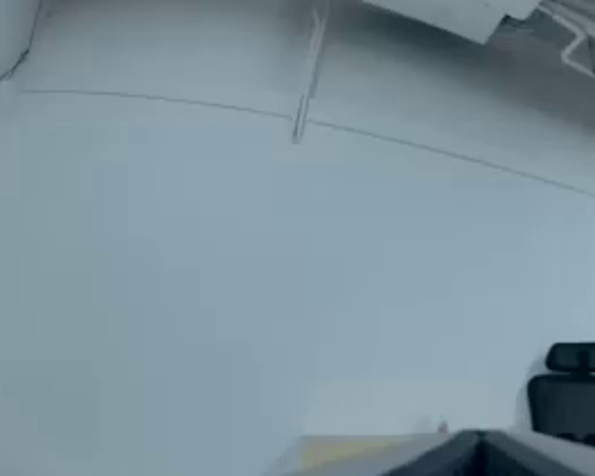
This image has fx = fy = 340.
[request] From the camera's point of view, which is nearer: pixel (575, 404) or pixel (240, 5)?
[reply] Should be pixel (575, 404).
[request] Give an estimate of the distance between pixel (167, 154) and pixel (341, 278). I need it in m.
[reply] 0.97 m or so.
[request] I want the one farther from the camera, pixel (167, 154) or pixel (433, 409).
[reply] Farther: pixel (167, 154)
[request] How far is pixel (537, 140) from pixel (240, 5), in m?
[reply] Roughly 1.93 m in a straight line.
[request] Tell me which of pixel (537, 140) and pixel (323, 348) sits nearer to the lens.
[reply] Pixel (323, 348) sits closer.
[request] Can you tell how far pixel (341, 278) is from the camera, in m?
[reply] Close to 1.49 m.
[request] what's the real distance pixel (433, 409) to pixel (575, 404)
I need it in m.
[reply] 0.66 m
